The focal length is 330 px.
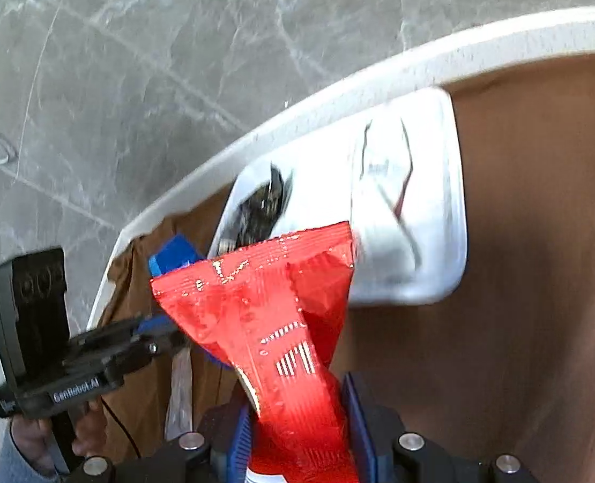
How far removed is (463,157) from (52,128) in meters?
0.540

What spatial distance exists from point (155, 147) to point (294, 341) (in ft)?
1.356

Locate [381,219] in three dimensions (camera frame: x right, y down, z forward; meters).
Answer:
(0.060, -0.017, 0.231)

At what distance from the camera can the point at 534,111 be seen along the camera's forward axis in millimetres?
198

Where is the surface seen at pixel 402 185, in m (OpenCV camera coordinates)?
(0.083, -0.047, 0.248)

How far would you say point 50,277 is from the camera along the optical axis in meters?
0.189

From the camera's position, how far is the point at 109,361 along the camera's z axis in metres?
0.154

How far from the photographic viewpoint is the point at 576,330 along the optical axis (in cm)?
12.6

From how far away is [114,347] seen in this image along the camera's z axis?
0.167 m

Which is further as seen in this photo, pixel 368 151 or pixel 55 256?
pixel 368 151

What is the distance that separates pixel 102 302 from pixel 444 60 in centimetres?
69.1

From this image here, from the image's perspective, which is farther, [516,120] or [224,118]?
[224,118]

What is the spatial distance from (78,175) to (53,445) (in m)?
0.471

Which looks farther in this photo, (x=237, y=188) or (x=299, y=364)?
(x=237, y=188)

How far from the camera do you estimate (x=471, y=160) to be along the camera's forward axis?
0.738 feet

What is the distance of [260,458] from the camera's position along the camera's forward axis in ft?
0.304

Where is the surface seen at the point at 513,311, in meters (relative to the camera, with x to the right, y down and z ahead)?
(0.127, 0.036, 0.159)

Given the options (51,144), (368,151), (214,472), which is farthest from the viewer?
(51,144)

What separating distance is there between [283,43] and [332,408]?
0.999ft

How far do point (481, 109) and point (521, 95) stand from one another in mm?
42

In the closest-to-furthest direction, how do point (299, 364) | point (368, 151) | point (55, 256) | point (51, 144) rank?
point (299, 364), point (55, 256), point (368, 151), point (51, 144)

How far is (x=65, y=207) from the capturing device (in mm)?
572

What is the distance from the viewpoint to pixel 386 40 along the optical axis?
0.827ft
